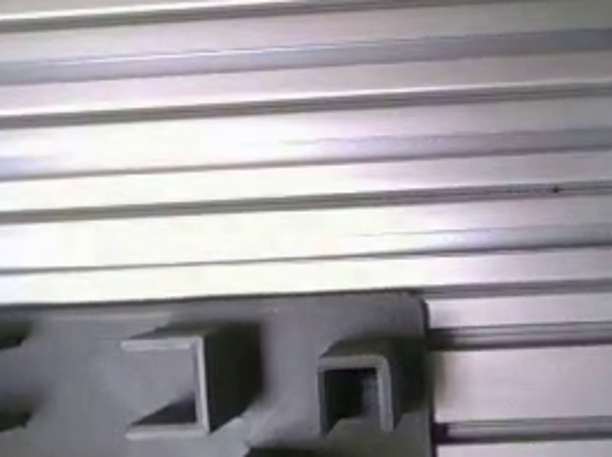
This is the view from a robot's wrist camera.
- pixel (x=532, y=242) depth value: 36.0cm.
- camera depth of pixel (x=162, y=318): 39.0cm.
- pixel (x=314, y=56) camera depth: 37.9cm.
